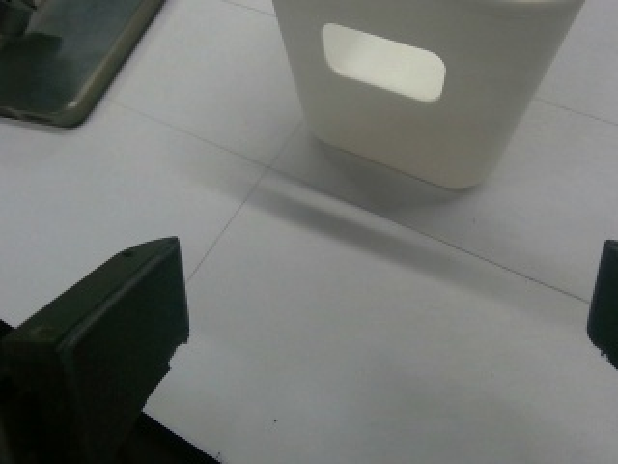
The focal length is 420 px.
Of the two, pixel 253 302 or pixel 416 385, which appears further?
pixel 253 302

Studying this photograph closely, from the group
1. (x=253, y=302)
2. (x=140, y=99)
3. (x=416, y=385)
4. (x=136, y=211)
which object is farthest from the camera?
(x=140, y=99)

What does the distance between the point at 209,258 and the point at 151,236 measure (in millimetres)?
29

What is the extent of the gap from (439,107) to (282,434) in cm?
12.4

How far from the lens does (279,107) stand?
0.701 feet

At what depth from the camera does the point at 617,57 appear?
205mm

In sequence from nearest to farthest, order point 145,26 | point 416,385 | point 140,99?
point 416,385, point 140,99, point 145,26

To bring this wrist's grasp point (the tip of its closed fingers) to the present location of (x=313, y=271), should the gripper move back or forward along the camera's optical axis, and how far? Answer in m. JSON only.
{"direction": "forward", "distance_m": 0.062}

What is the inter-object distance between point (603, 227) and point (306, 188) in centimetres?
12.9

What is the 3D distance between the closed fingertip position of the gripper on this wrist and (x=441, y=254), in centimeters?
6.8

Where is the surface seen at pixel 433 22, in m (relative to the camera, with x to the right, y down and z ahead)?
(0.033, -0.055, 0.108)

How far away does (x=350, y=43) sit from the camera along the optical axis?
222 mm

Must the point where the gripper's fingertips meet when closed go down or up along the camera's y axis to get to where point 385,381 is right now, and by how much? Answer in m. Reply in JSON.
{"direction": "down", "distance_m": 0.048}

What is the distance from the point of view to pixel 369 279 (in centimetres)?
16.8

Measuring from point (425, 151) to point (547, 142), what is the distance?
0.237 feet

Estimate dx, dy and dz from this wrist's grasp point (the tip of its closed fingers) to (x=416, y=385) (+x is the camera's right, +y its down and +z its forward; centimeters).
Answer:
(2.0, 4.9, 3.8)

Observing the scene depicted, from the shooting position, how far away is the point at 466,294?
160 millimetres

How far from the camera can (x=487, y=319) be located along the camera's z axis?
6.12 inches

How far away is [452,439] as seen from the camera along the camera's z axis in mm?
140

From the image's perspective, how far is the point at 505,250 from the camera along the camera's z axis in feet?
0.547

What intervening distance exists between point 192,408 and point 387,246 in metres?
0.096

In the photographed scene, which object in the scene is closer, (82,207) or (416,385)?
(416,385)

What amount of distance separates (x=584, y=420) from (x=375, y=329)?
78mm

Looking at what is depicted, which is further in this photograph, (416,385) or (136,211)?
(136,211)

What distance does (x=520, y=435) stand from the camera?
137 millimetres

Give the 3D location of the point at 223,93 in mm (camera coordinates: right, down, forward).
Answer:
(-44, -72, 222)

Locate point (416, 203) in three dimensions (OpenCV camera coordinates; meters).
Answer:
(0.047, -0.012, 0.180)
